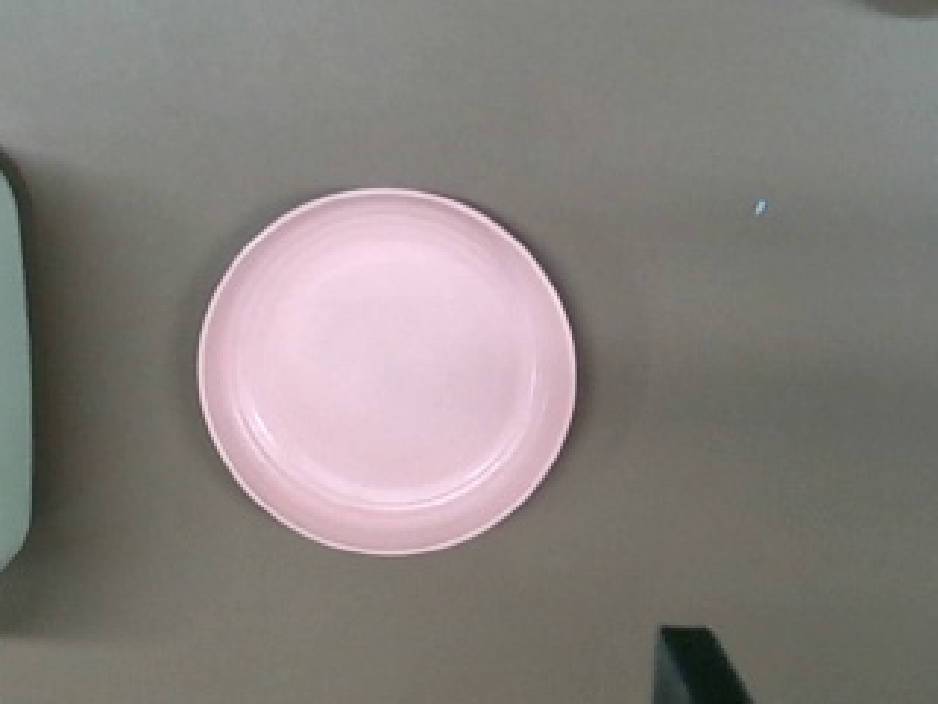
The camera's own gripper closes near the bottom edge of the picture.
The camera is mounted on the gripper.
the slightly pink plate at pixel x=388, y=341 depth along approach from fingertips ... 44.9 centimetres.
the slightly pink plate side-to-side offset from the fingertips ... Right by 0.7 centimetres.
